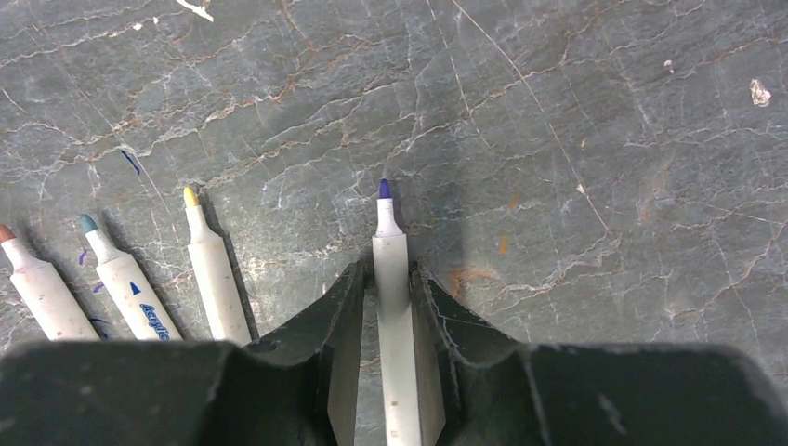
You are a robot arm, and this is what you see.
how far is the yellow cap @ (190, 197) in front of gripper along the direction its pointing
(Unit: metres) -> Estimated 0.021 metres.
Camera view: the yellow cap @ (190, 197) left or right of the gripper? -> For the yellow cap @ (190, 197), it's left.
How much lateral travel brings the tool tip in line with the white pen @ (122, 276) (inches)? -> 3.9 inches to the left or so.
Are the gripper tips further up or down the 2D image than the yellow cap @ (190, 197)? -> In the 2D image, the gripper tips appear further down.
